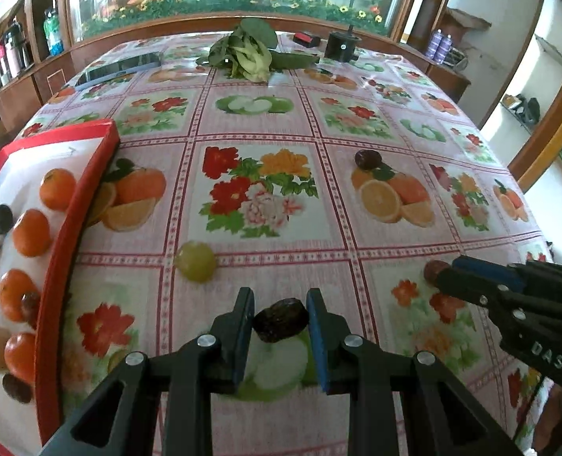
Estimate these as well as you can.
Is point 84,276 in front of point 460,237, as seen from the camera? Answer: yes
Depth to point 446,281, please. Answer: 125 millimeters
please estimate depth for point 361,209 Answer: 182 millimeters
What's the camera's distance to point 451,271? Answer: 122 millimeters
Say the depth of point 364,135. Answer: 241 millimeters
